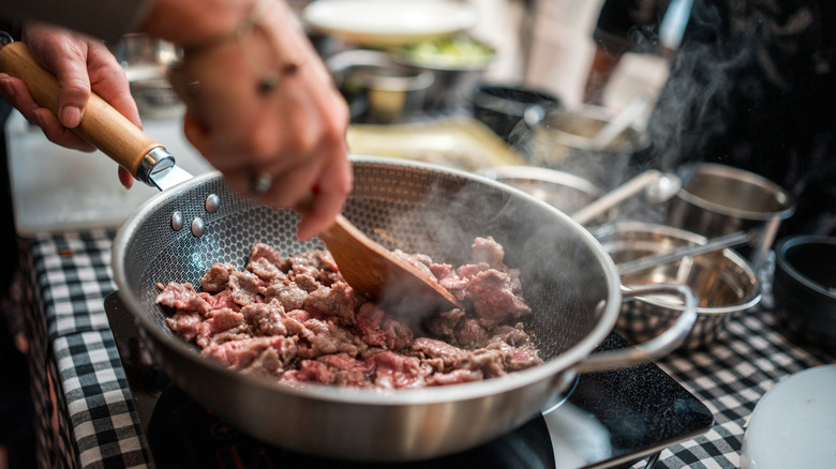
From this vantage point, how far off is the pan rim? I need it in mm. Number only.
345
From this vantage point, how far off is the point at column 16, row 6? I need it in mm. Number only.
342
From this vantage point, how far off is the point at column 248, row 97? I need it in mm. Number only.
334
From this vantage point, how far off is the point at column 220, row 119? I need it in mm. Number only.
336
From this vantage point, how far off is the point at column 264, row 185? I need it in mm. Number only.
352
